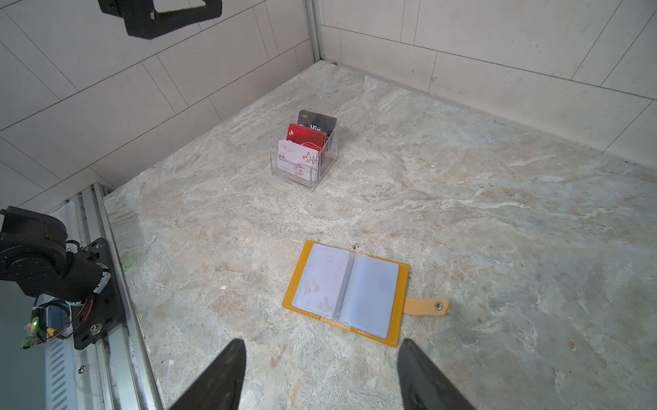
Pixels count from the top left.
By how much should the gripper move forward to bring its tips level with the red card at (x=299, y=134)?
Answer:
approximately 41.4 centimetres
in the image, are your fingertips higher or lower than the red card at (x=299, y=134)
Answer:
lower
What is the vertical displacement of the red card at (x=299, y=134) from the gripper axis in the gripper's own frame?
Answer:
2.5 centimetres up
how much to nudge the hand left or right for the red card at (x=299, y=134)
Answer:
2.9 centimetres to the left
